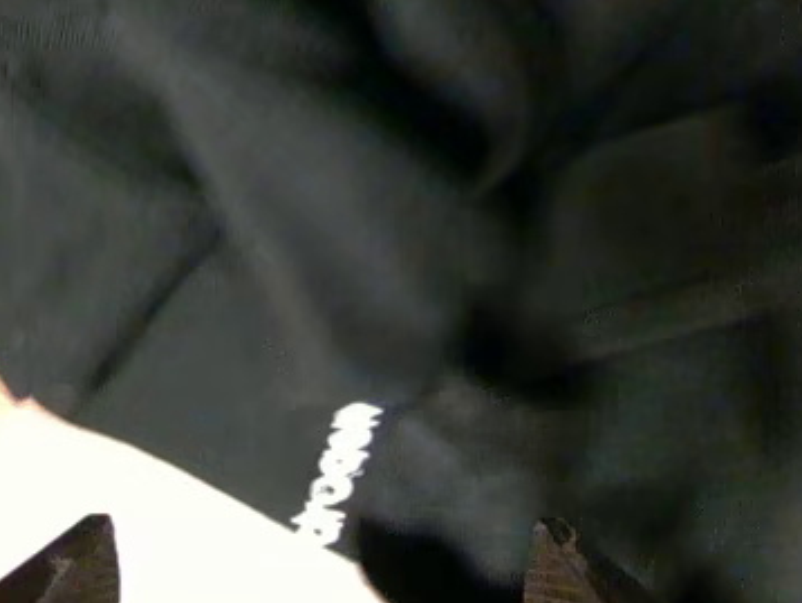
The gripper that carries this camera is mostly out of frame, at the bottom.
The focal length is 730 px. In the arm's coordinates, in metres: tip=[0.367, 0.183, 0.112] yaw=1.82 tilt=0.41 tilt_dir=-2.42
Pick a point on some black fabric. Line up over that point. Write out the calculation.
Black fabric: pixel (527, 175)
Spot straight below the gripper: (385, 447)
Error right in the image ≈ 0.030 m
Error up in the image ≈ 0.060 m
Image right, in the arm's axes = (cos(yaw), sin(yaw)) = (cos(1.82), sin(1.82)) = (-0.247, 0.969)
Image up, in the arm's axes = (-sin(yaw), cos(yaw)) = (-0.969, -0.247)
Move = error right * image right + error up * image up = 0.030 * (-0.247, 0.969) + 0.060 * (-0.969, -0.247) = (-0.066, 0.014) m
New position = tip + move = (0.367, 0.183) + (-0.066, 0.014) = (0.301, 0.197) m
Distance to move = sqrt((-0.066)^2 + 0.014^2) = 0.067 m
Lined up already (within 0.02 m)? 0.067 >= 0.02, so no
